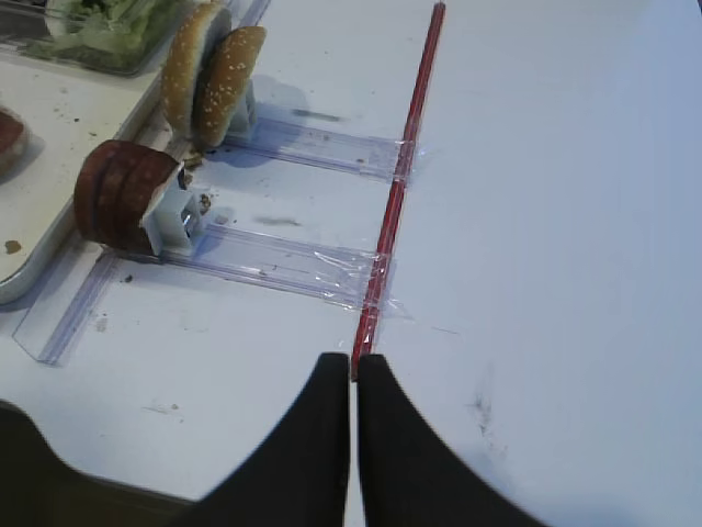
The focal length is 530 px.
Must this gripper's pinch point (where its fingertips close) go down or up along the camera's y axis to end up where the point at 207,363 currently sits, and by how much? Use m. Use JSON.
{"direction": "down", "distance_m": 0.032}

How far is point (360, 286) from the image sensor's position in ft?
1.094

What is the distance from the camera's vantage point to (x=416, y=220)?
14.44 inches

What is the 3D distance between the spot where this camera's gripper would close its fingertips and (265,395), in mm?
183

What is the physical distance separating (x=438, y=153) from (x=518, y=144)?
6.4cm

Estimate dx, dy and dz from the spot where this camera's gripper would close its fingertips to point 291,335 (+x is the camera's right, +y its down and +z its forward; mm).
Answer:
(-36, 18, 192)

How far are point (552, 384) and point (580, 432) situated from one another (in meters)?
0.027

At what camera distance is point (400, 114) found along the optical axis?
0.429 m

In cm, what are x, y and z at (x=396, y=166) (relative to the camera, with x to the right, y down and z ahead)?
(3.1, -6.0, 39.6)

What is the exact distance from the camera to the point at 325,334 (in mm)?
313

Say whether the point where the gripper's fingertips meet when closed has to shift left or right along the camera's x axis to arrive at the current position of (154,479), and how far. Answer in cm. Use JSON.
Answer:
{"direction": "left", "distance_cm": 9.7}

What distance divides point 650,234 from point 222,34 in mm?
317

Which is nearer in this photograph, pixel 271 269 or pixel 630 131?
pixel 271 269

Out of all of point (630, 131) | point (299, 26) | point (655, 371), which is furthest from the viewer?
point (299, 26)

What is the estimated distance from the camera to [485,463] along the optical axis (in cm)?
27.5

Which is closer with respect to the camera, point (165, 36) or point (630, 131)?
point (630, 131)

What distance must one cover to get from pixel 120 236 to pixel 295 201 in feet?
0.381

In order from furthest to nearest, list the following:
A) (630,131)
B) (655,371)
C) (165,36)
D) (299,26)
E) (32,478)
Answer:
(299,26), (165,36), (630,131), (655,371), (32,478)

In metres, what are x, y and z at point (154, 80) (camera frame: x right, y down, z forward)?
(-0.149, -0.124, 0.401)

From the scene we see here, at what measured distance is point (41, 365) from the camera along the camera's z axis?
293 millimetres

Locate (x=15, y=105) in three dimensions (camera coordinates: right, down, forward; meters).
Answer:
(-0.254, -0.106, 0.406)

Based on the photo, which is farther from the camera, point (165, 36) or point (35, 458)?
point (165, 36)

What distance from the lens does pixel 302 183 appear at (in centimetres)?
38.1

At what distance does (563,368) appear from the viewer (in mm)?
308

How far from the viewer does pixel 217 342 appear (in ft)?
1.006

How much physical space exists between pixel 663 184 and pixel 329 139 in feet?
0.816

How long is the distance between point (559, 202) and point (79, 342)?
0.322 meters
